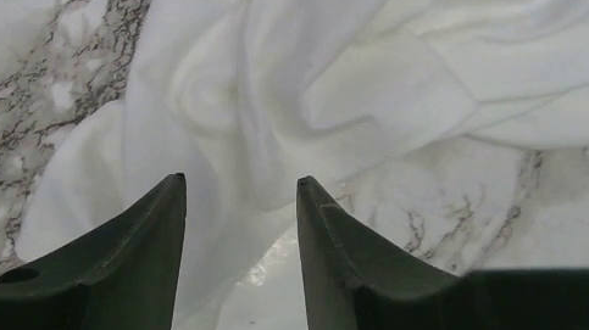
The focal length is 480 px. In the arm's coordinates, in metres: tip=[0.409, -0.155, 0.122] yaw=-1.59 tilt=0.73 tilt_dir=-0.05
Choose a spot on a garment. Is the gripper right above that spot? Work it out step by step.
Garment: pixel (499, 23)
Where the gripper would land: (242, 143)
Offset right in the image ≈ 0.128 m
Offset up in the image ≈ 0.056 m
Image right, in the arm's axes = (cos(yaw), sin(yaw)) = (cos(-1.59), sin(-1.59)) = (-0.019, -1.000)
Image up, in the arm's axes = (-sin(yaw), cos(yaw)) = (1.000, -0.019)
Move = offset right × image right + offset up × image up = 0.128 × (-0.019, -1.000) + 0.056 × (1.000, -0.019) = (0.054, -0.129) m
New position = tip + move = (0.409, -0.155) + (0.054, -0.129) = (0.463, -0.284) m
Length of the move = √(0.054² + (-0.129)²) = 0.140 m
Lined up (within 0.02 m)? 0.140 ≥ 0.02, so no
